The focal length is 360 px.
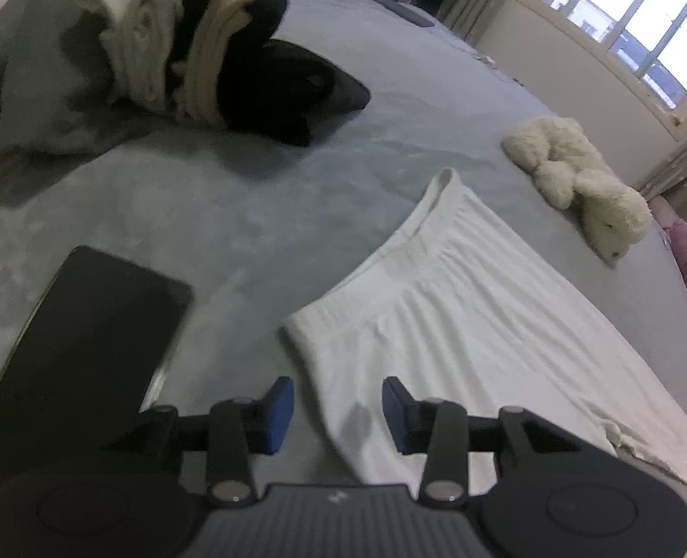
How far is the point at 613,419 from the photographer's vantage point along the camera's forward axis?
0.239 metres

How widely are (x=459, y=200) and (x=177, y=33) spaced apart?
264mm

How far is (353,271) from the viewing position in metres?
0.210

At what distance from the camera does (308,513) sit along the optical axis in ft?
0.171

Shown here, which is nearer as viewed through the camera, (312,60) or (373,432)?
(373,432)

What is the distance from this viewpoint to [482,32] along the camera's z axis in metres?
1.882

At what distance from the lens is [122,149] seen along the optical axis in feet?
0.680

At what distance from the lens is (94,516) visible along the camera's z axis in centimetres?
4.1

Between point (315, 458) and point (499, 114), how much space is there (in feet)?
2.400

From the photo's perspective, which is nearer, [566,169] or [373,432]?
[373,432]

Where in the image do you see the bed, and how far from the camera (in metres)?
(254, 209), 0.220 metres

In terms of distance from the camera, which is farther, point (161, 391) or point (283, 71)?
point (283, 71)

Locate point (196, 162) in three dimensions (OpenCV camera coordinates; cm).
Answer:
(-10.0, -8.1, 22.6)

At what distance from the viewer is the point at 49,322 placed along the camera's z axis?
12.7 cm

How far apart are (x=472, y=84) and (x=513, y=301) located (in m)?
0.666

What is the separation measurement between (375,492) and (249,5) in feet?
0.758

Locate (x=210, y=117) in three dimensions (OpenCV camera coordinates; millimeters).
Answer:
(-100, -124, 243)

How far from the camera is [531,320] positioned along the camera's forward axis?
0.261 m
